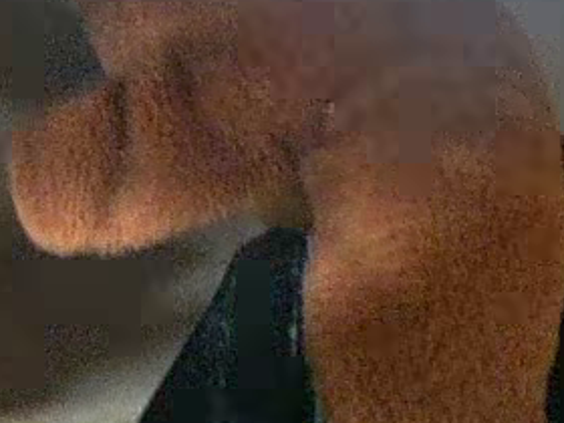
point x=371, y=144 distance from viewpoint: 7 cm
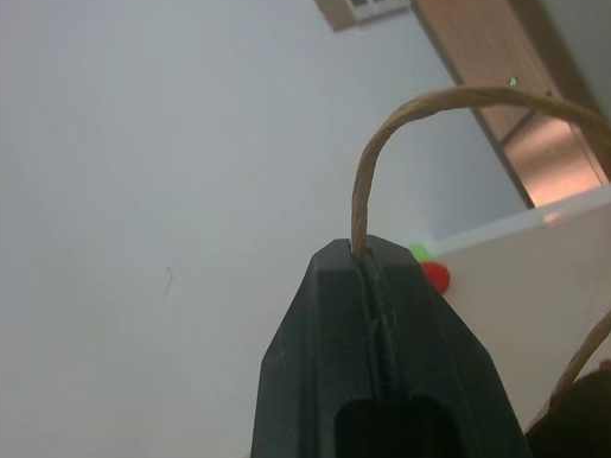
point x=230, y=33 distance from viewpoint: 85 cm
